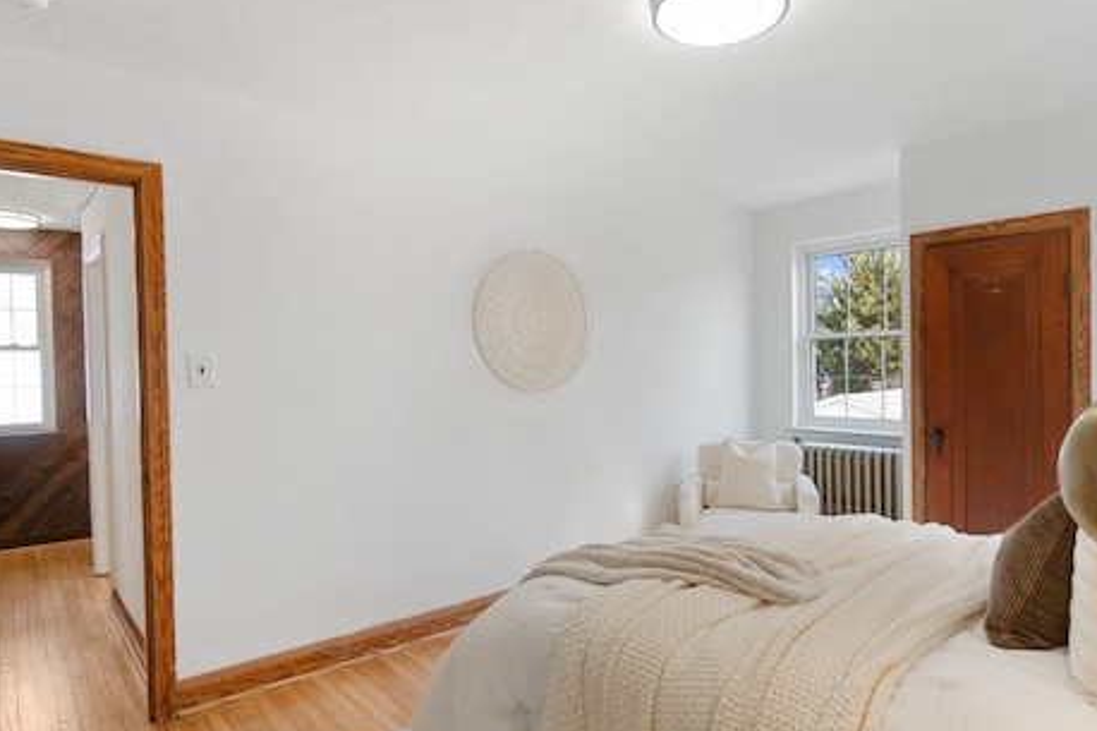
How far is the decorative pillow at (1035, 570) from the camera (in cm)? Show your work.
Edge pixels: (1055, 492), (1042, 650)
Physical span ≈ 32.0 cm
Apparent span = √((1055 - 1042)² + (650 - 492)²) = 159 px
Focal length ≈ 700 px
Depth = focal length × physical span / apparent span = 700 × 32.0 / 159 = 140.9 cm
